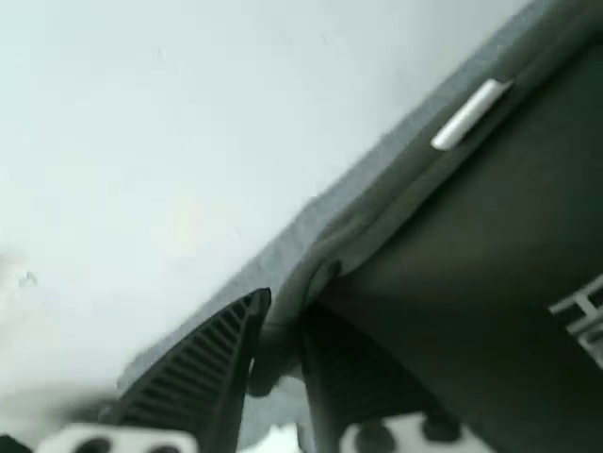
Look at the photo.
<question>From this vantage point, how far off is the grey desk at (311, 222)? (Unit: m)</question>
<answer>0.467</answer>
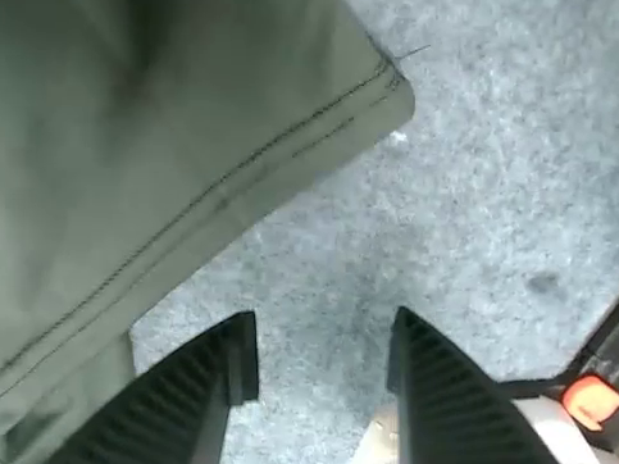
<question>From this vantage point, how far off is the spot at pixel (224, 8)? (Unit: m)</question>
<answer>0.177</answer>
